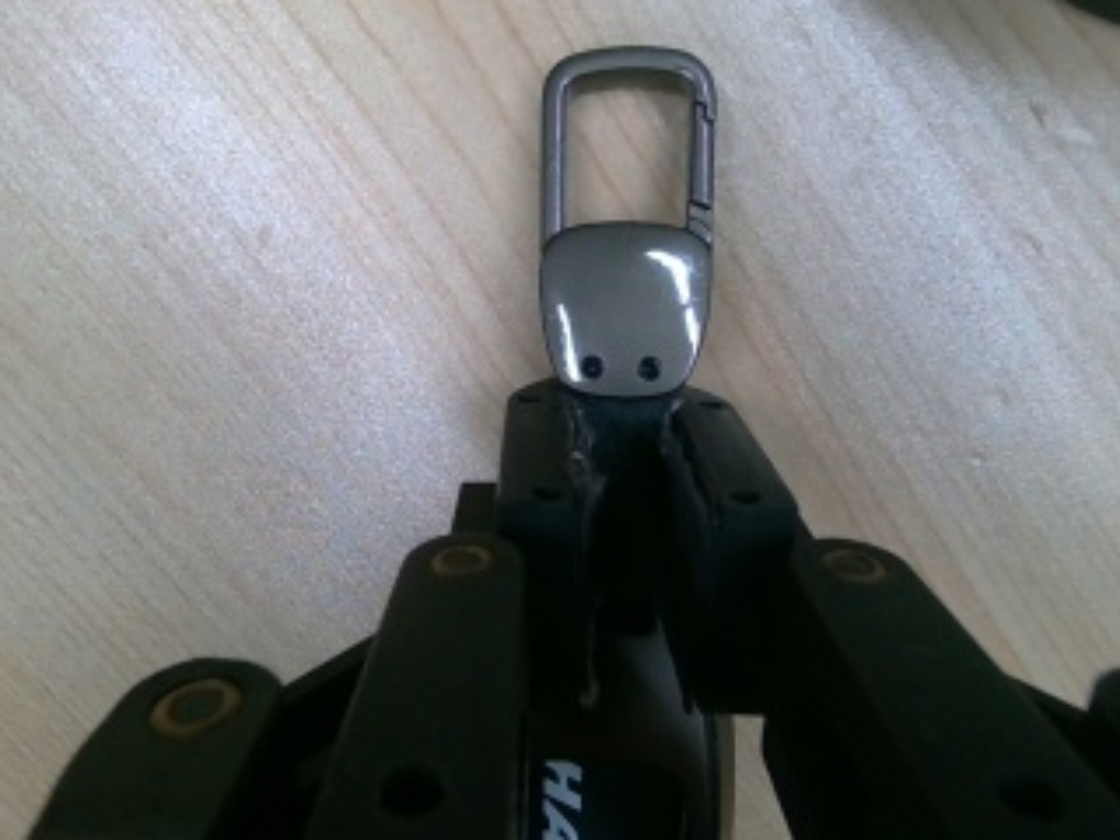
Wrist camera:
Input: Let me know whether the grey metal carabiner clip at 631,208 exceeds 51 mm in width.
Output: no
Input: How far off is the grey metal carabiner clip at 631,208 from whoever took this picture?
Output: 3.6 in
